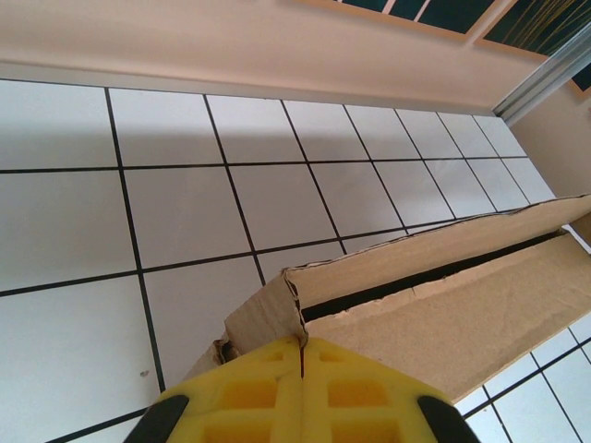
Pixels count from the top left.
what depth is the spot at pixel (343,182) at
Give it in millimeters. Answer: 434mm
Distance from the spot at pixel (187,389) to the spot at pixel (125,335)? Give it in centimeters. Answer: 22.6cm
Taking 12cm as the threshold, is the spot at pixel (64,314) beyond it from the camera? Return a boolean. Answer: true
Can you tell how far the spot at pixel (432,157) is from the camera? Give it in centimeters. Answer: 54.2cm
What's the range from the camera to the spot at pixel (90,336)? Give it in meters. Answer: 0.253m
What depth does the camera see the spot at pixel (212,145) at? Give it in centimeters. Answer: 38.0cm
